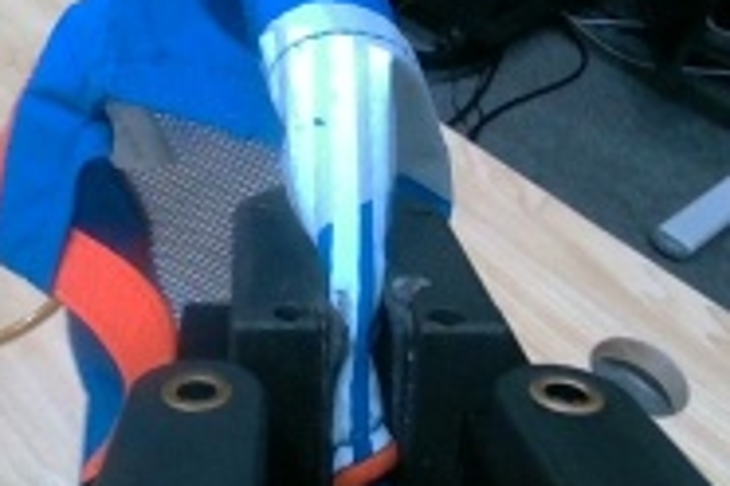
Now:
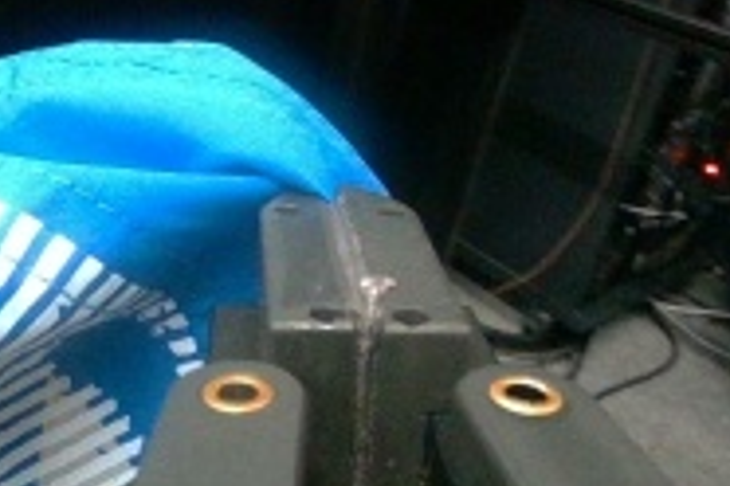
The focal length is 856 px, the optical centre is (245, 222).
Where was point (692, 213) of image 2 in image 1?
out of view
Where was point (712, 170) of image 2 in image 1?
out of view
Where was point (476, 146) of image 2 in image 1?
out of view
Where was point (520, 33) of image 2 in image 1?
out of view
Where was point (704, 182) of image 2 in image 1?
out of view
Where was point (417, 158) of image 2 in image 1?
out of view
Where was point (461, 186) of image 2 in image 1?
out of view
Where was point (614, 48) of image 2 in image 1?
out of view
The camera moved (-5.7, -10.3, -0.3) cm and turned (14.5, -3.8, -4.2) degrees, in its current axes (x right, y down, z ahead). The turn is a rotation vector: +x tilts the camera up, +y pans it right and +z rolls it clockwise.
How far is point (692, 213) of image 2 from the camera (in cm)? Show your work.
Same point in image 1: out of view, so can't triangulate
Depth ≈ 184.0 cm
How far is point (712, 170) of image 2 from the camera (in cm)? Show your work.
Same point in image 1: out of view, so can't triangulate
Depth ≈ 188.3 cm
